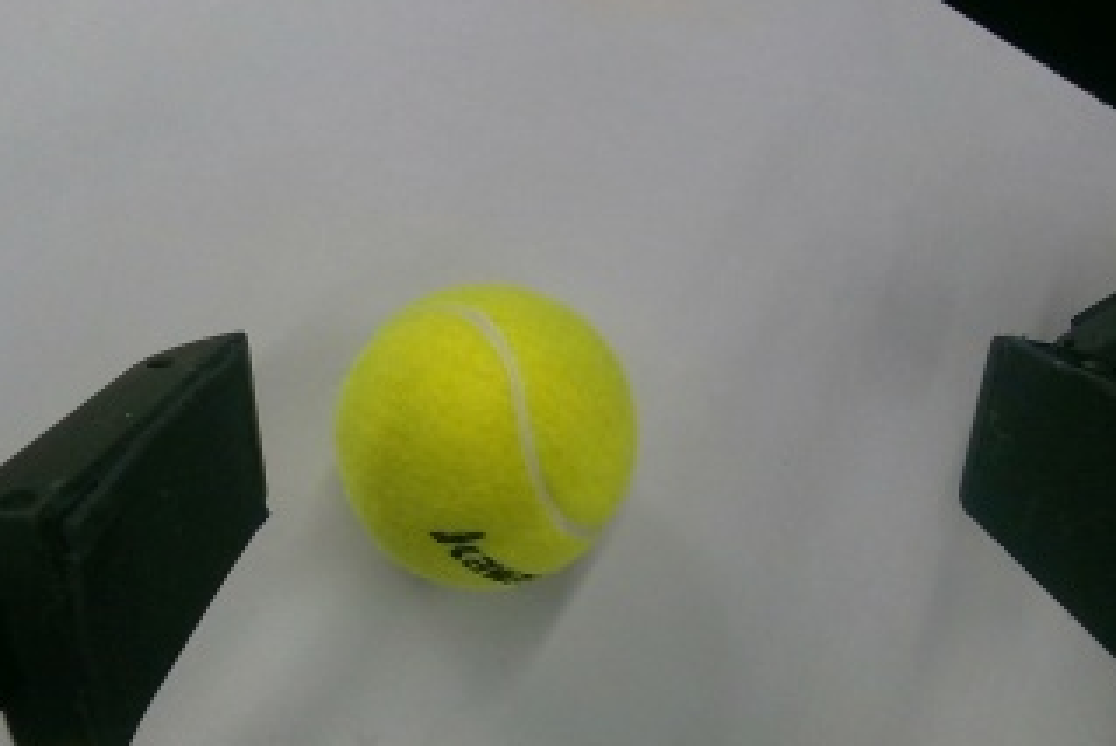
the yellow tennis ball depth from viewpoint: 6 inches
